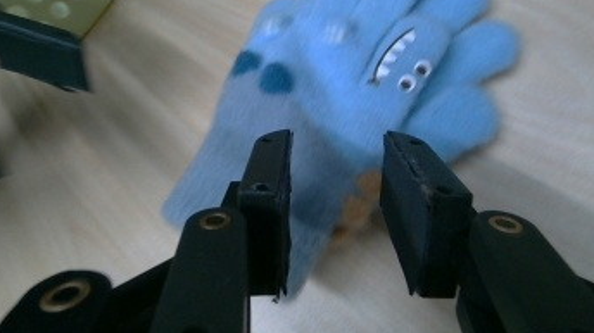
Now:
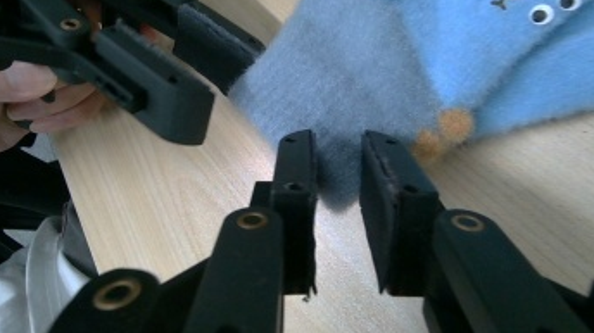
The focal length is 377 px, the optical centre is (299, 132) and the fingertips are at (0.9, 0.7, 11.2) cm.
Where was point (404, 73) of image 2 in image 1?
[316, 150]
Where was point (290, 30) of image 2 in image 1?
[211, 141]
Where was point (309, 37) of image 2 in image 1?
[230, 143]
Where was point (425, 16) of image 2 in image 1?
[319, 101]
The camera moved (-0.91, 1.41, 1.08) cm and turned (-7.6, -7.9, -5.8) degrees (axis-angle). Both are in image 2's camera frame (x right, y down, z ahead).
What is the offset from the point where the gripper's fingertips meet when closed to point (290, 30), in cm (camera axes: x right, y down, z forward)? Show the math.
In image 1: (211, 141)
Lens distortion: small
With the camera's turn undone = (211, 141) rotated by (7.6, 7.9, 5.8) degrees = (266, 85)
Disparity in y = 85 - 30 = 55 px
Pixels from centre = 85 - 132 = -47 px
Depth = (focal length * move down - pixels from centre * move ahead) / disparity = (377 * 1.41 - (-47) * 1.08) / 55 = (531.57 - (-50.76)) / 55 = 582.33 / 55 = 10.6 cm
Right of the camera = (x - centre x) * depth / focal length = (290 - 299) * 10.6 / 377 = -0.3 cm
Down from the camera = (y - centre y) * depth / focal length = (30 - 132) * 10.6 / 377 = -2.9 cm
From the fingertips = (right, down, depth) - fingertips = (-0.3, -2.9, 10.6) - (0.9, 0.7, 11.2) = (-1.2, -3.6, -0.6) cm
Between the fingers? no
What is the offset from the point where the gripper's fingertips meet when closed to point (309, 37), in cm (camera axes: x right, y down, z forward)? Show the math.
In image 1: (230, 143)
Lens distortion: small
With the camera's turn undone = (230, 143) rotated by (7.6, 7.9, 5.8) degrees = (284, 89)
Disparity in y = 89 - 37 = 52 px
Pixels from centre = 89 - 132 = -43 px
Depth = (focal length * move down - pixels from centre * move ahead) / disparity = (377 * 1.41 - (-43) * 1.08) / 52 = (531.57 - (-46.44)) / 52 = 578.01 / 52 = 11.1 cm
Right of the camera = (x - centre x) * depth / focal length = (309 - 299) * 11.1 / 377 = 0.3 cm
Down from the camera = (y - centre y) * depth / focal length = (37 - 132) * 11.1 / 377 = -2.8 cm
From the fingertips = (right, down, depth) - fingertips = (0.3, -2.8, 11.1) - (0.9, 0.7, 11.2) = (-0.6, -3.5, -0.1) cm
Between the fingers? no
